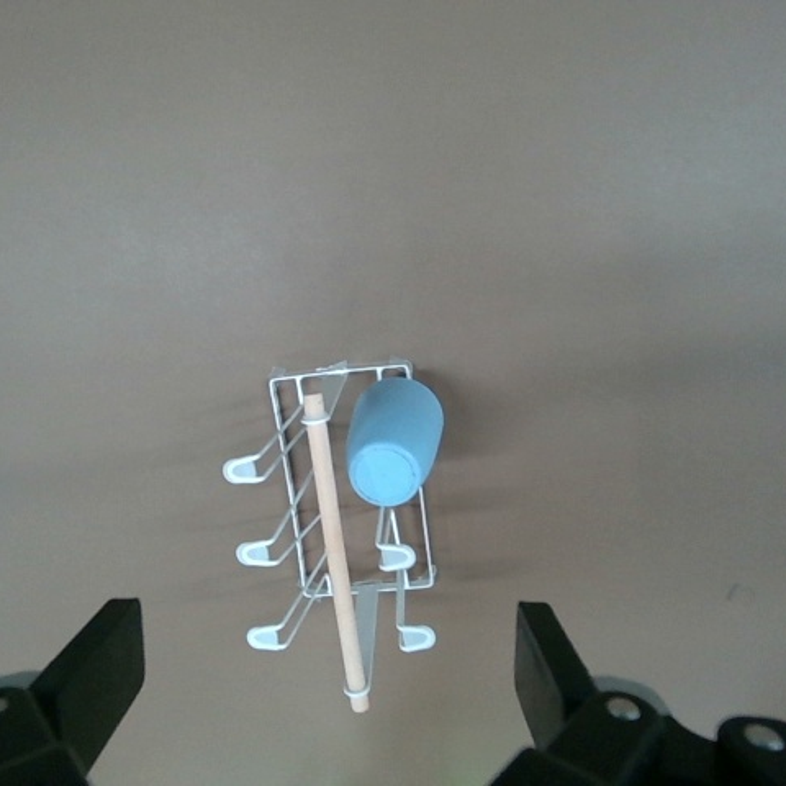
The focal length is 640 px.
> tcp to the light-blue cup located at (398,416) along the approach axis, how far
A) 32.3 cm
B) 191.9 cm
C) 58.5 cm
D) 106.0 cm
A
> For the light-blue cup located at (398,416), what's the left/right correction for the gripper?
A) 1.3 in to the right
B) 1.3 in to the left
A
